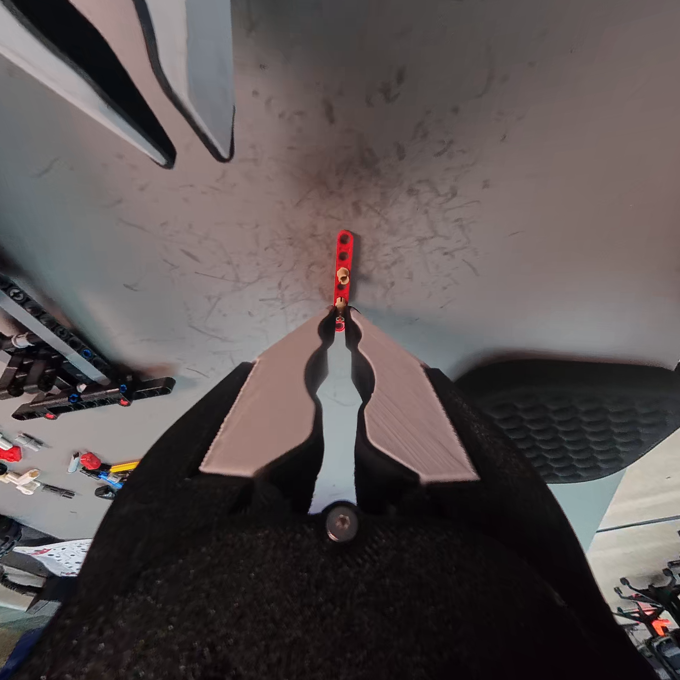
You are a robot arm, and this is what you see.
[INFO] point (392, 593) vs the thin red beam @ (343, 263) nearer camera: point (392, 593)
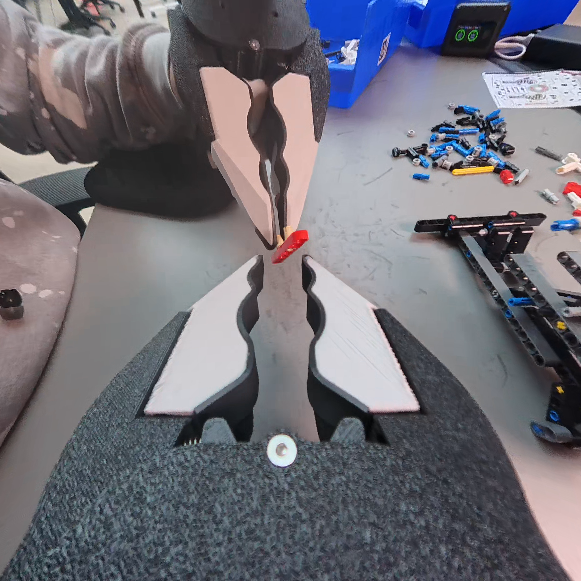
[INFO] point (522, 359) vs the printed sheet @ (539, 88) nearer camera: point (522, 359)
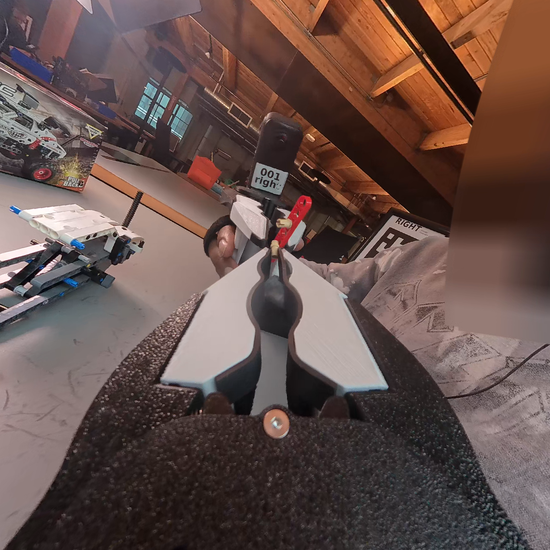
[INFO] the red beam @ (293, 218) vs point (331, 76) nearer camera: the red beam @ (293, 218)
